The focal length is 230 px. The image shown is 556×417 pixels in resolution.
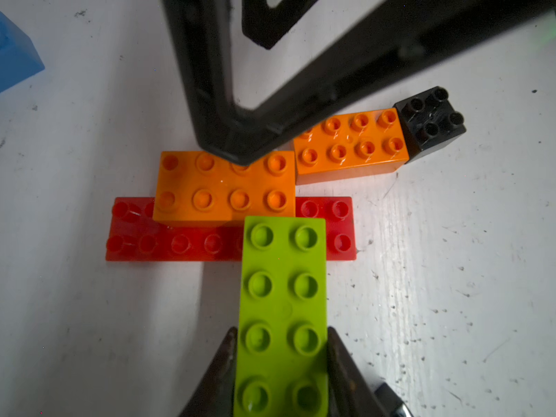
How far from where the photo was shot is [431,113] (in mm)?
136

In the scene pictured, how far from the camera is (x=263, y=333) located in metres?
0.082

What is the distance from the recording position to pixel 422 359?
0.127 metres

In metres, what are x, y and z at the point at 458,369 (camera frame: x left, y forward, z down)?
(-0.098, 0.126, 0.081)

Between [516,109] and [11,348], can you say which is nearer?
[11,348]

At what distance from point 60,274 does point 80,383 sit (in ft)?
0.185

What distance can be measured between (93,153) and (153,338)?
0.375 ft

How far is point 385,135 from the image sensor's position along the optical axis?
133 millimetres

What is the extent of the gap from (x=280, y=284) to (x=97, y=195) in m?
0.133

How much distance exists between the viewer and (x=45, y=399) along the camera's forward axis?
0.124 metres

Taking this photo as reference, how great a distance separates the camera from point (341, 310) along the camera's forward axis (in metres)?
0.132

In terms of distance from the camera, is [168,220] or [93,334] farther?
[93,334]

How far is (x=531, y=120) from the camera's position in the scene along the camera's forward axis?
0.515ft

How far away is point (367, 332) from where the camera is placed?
0.130 m

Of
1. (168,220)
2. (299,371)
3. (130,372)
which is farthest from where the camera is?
(130,372)

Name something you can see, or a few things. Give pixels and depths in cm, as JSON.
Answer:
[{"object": "orange brick", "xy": [223, 188], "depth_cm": 10.6}, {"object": "red brick", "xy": [173, 242], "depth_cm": 12.0}, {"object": "black square", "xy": [431, 123], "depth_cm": 13.0}, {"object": "lime lego brick", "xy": [283, 307], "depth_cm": 8.3}]

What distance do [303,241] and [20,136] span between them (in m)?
0.199

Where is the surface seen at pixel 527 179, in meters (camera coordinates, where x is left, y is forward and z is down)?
(-0.161, 0.148, -0.017)
